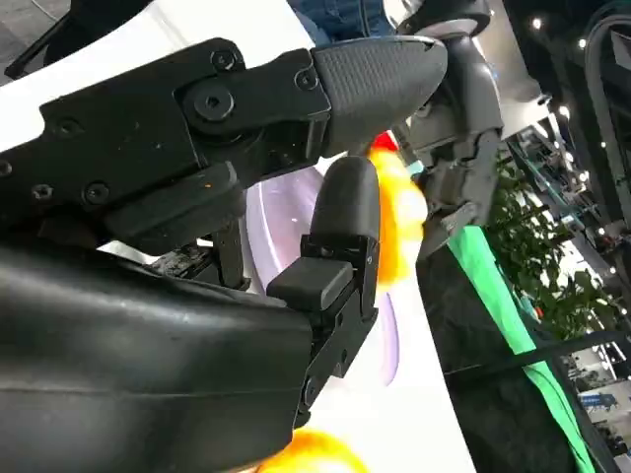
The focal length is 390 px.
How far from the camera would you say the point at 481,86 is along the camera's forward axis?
22.4cm

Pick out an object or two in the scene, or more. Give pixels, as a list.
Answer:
- bread [399,223]
- plate [287,213]

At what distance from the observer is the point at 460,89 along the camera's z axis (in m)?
0.225

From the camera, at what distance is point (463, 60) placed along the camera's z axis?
0.224 m
